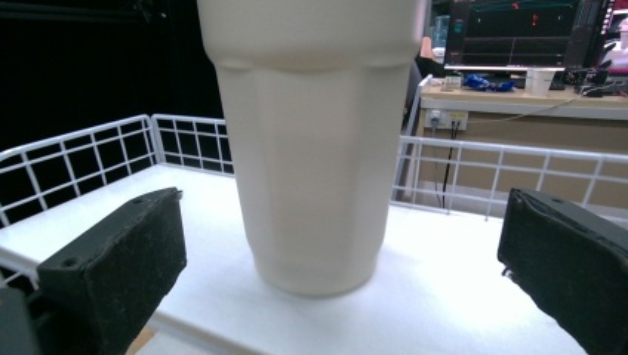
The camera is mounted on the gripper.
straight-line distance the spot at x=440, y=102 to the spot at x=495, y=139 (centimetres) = 26
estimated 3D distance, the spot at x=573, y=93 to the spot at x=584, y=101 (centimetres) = 12
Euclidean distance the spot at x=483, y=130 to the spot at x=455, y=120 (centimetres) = 12
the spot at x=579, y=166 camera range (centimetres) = 122
